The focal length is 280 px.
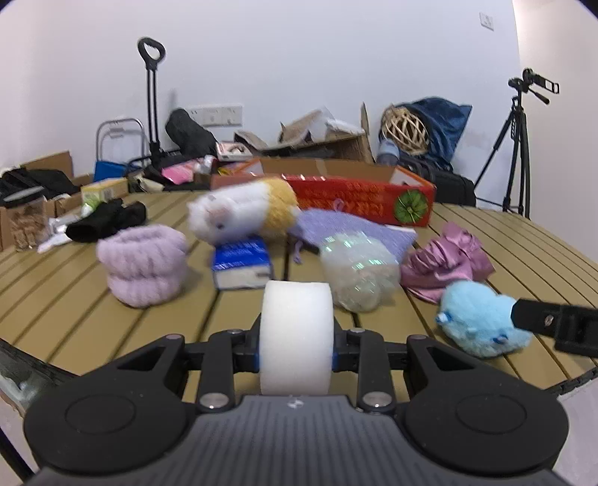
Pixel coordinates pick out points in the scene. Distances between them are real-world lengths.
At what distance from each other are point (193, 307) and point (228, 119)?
1.07 m

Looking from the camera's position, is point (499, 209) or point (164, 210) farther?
point (499, 209)

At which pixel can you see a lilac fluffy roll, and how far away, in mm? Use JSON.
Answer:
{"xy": [144, 265], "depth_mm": 206}

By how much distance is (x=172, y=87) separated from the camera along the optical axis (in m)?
1.00

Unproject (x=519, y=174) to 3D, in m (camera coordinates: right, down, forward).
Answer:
(1.178, -0.402, 1.089)

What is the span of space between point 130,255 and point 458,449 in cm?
24.0

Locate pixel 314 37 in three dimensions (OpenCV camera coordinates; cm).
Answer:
(7.3, -89.5, 92.6)

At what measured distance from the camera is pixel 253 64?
0.98 metres

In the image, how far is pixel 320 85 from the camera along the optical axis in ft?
3.34

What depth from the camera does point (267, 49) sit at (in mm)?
950

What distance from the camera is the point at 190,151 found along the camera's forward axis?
3.246 feet

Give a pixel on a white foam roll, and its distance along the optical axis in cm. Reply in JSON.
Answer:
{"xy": [295, 329], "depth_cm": 10.4}

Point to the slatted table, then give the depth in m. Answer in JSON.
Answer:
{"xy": [75, 318], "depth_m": 0.188}

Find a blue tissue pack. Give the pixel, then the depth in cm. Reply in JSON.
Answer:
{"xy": [241, 262], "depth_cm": 25.0}

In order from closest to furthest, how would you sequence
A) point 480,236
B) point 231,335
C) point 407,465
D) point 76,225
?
point 407,465 < point 231,335 < point 76,225 < point 480,236

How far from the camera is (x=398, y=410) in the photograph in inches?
2.26

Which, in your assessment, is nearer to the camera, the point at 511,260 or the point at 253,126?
the point at 511,260

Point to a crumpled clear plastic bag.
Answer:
[359,269]

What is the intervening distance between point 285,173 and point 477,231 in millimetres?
437

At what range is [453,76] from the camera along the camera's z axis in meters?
0.96

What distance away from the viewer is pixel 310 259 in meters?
0.32

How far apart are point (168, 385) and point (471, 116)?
1471 millimetres

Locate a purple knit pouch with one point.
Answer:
[355, 228]
